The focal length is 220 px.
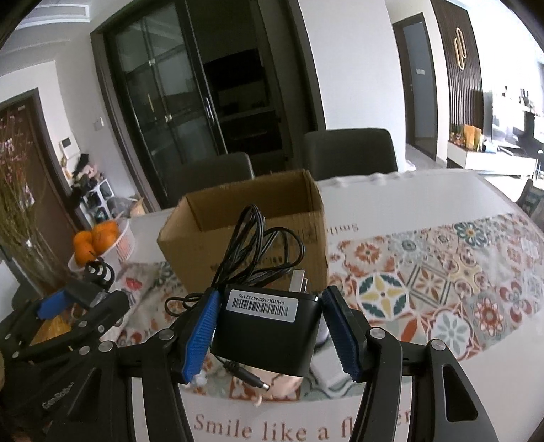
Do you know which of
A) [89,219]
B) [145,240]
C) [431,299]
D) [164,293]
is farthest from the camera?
[89,219]

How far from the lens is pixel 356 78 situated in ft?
3.657

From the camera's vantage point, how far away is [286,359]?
8.8 centimetres

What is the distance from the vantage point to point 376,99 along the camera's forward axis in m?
1.180

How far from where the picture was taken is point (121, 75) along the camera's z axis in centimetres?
115.4

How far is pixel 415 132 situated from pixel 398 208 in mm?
3609

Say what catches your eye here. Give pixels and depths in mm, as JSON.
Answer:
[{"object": "black power adapter", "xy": [267, 328], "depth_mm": 94}]

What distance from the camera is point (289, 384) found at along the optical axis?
19.6 centimetres

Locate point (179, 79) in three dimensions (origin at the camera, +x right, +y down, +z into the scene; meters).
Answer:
(-0.666, -1.037, 1.247)

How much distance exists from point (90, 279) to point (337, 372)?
26.4 cm

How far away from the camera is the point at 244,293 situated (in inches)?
4.06

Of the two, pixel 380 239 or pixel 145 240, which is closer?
pixel 380 239

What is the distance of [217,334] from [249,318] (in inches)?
0.81

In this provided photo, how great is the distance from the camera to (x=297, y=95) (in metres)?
1.406

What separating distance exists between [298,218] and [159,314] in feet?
1.058

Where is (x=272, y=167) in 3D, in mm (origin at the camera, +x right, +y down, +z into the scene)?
(12, -710, 2844)

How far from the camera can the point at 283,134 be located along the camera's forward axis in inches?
63.66

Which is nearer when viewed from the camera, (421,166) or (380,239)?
(380,239)
